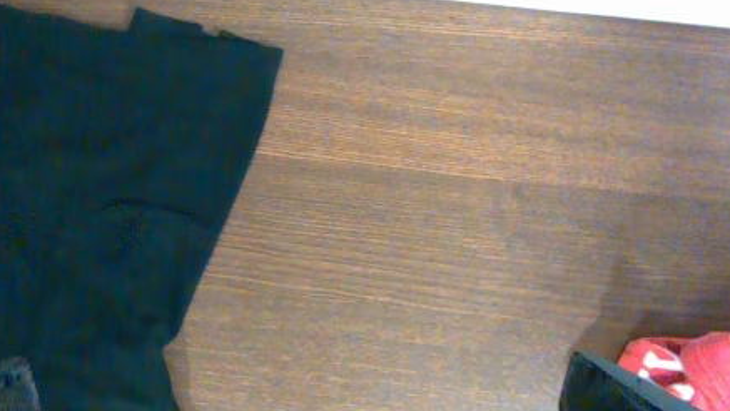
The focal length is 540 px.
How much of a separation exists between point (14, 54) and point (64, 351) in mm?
235

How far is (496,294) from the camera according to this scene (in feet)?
1.375

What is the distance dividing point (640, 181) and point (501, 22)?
0.167 metres

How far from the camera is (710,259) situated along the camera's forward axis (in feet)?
1.462

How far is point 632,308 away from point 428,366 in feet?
0.528

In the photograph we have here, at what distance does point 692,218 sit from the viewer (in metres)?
0.450

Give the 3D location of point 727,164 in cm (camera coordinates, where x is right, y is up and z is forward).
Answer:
(28.5, 3.3, 46.1)

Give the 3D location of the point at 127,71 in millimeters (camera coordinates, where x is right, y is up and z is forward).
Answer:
(-187, 106, 407)

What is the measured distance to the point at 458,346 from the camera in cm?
40.8

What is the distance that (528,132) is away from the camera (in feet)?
1.462

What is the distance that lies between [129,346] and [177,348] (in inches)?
1.33

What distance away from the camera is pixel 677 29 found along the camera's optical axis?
0.477m

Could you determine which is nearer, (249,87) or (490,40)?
(249,87)

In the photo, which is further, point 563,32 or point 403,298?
point 563,32

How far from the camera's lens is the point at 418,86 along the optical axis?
0.441 metres

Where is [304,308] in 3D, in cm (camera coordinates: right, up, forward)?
(-4.5, -7.5, 39.9)

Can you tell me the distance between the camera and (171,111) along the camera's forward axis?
0.406 metres

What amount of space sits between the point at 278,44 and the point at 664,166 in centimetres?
32.2

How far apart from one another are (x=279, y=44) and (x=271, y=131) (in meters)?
0.074

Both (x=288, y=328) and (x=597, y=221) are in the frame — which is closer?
(x=288, y=328)

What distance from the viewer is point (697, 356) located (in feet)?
1.226
